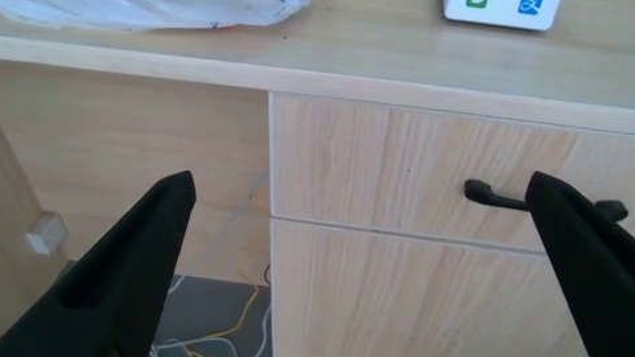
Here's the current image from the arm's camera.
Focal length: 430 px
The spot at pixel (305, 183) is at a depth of 0.358 m.
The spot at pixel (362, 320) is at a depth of 0.479 m.
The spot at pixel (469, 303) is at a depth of 0.433 m.
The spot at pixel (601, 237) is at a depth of 0.100 m.
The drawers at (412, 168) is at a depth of 0.337 m.
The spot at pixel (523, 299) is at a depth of 0.419 m.
